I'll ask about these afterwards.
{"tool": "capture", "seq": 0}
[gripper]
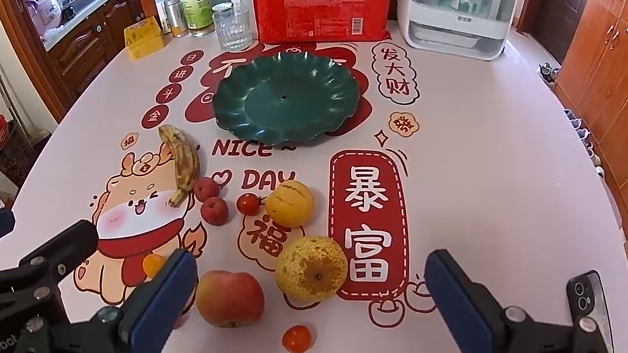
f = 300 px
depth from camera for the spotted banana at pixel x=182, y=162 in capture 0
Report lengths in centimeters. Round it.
Approximately 38 centimeters.
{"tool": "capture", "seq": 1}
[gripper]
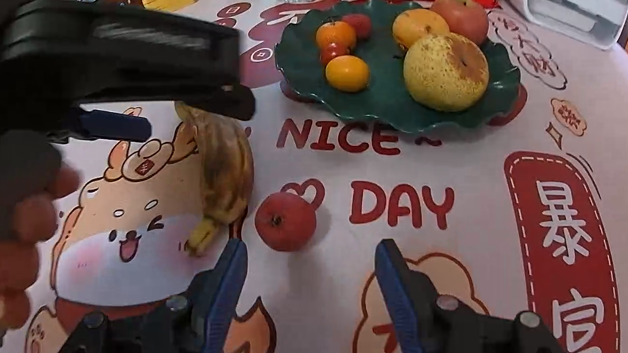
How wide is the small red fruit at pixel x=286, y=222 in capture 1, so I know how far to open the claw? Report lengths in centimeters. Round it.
3 centimeters, roughly.
